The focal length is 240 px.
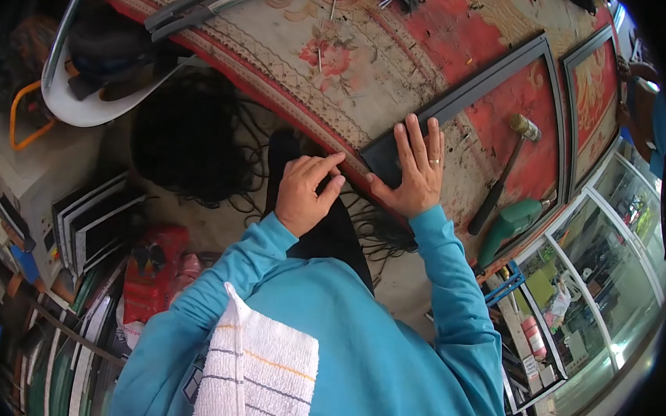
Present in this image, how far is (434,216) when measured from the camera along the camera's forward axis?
0.37 m

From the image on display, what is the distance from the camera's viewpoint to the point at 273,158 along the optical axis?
100.1 centimetres

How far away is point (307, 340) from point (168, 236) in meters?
1.39

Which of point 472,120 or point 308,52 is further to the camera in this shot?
point 472,120

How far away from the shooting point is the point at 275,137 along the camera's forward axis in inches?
37.82

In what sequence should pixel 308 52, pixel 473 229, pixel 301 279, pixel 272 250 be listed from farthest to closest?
pixel 473 229
pixel 301 279
pixel 272 250
pixel 308 52

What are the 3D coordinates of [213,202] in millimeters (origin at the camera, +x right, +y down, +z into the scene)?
(-680, -30, 1246)

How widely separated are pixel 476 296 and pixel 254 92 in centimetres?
45.6

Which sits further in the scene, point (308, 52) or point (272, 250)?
point (272, 250)

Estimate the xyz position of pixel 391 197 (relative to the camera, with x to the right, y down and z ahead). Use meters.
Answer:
(0.095, -0.017, 0.380)

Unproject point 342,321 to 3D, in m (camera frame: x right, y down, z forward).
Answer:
(0.015, 0.157, 0.306)

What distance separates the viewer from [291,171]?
0.35 metres

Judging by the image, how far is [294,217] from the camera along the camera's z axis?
1.126 ft

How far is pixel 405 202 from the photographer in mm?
374

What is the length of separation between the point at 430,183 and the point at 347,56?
22.6 centimetres

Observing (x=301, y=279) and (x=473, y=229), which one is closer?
(x=301, y=279)

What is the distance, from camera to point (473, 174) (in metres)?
0.42

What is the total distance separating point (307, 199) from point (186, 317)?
0.24 m

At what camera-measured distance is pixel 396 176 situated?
369 millimetres

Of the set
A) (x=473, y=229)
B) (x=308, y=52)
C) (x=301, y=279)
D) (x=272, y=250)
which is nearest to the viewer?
(x=308, y=52)

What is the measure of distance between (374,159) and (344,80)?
129 millimetres

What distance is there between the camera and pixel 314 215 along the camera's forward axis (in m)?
0.35

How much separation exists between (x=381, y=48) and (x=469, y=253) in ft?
1.81
